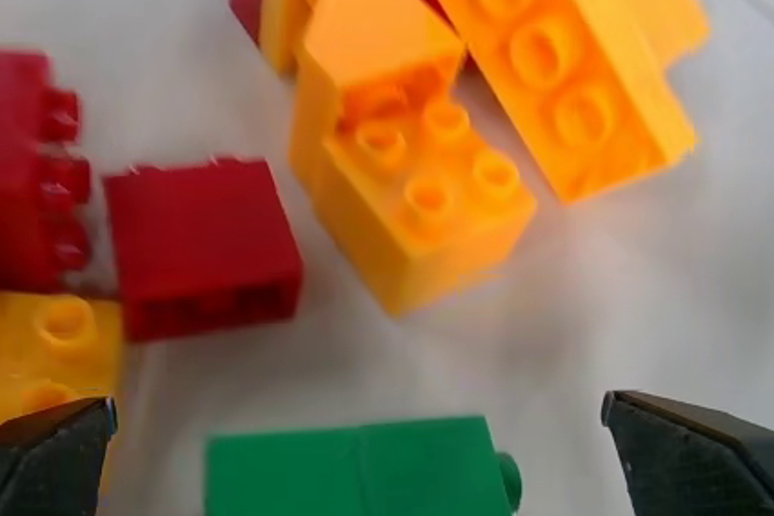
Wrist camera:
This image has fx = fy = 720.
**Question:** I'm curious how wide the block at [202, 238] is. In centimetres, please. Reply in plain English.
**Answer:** I'd say 3.1 centimeters.

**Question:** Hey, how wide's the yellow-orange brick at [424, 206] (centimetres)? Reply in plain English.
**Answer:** About 3.4 centimeters.

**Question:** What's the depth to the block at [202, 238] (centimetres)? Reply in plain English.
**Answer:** The depth is 12.8 centimeters.

